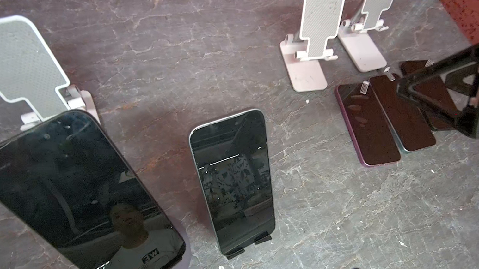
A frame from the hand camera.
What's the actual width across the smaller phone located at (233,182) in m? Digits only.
0.069
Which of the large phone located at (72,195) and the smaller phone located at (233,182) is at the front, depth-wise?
large phone
